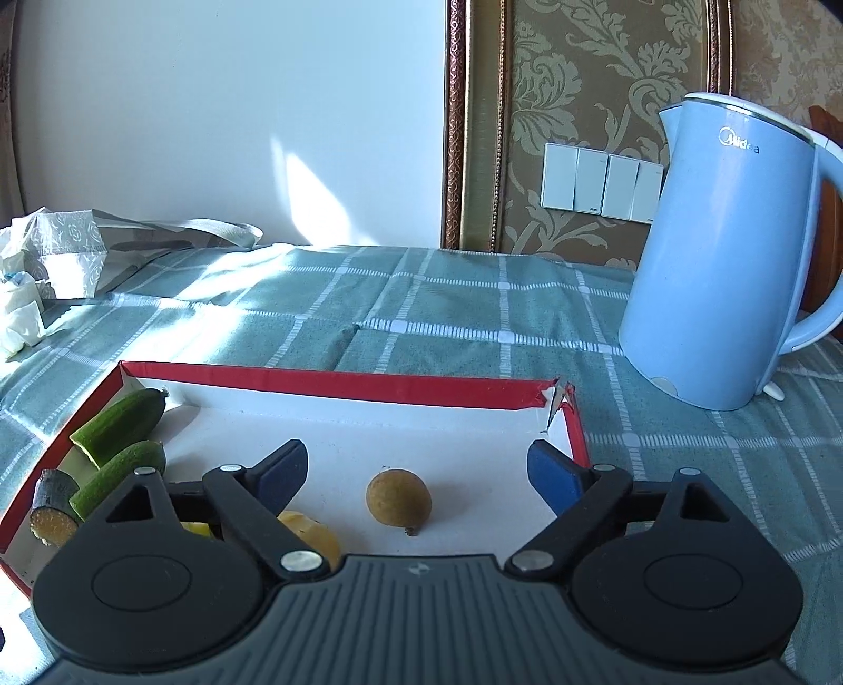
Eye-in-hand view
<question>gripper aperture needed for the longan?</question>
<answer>32 millimetres</answer>
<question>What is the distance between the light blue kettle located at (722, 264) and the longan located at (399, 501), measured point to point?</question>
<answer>262 millimetres</answer>
